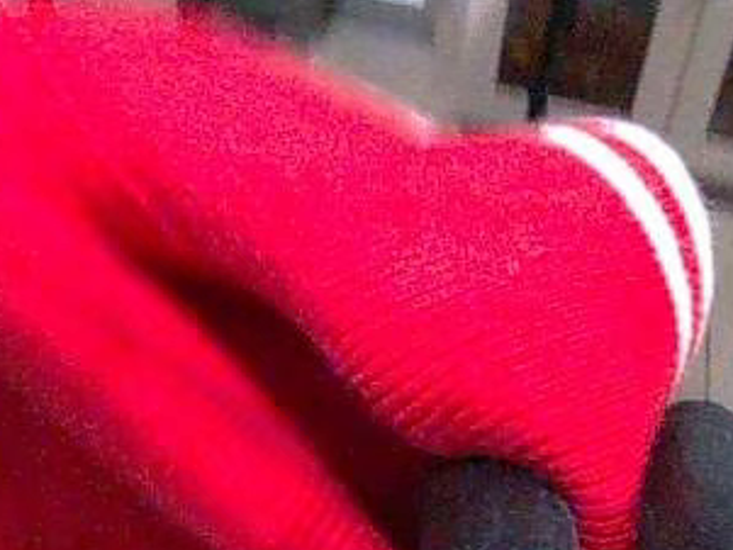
How far are the spot at pixel (568, 191) and the spot at pixel (113, 130) from each other (centimeters)? Approx. 4.3 cm
Estimate the real-world distance between the striped cuff at (631, 247) and the spot at pixel (636, 417). (in centimeters) Approx. 1.6 cm
Is the striped cuff at (631, 247) less than 4.3 cm out from the lens? True or false? False
please estimate depth for the spot at pixel (568, 191)
(in centimeters) Approx. 8.6 cm
What distance is the spot at pixel (573, 475) from the camera at (centimeters)? Approx. 7.4 cm
How far away from the viewer does the spot at pixel (636, 417) sit (centimeters)? Approx. 7.9 cm
From where this photo was taken, how far away is the spot at pixel (88, 188) (centimeters)? Approx. 9.8 cm
Let me check the distance from the spot at pixel (573, 475) to the spot at pixel (495, 176). (in centimeters) Approx. 2.8 cm
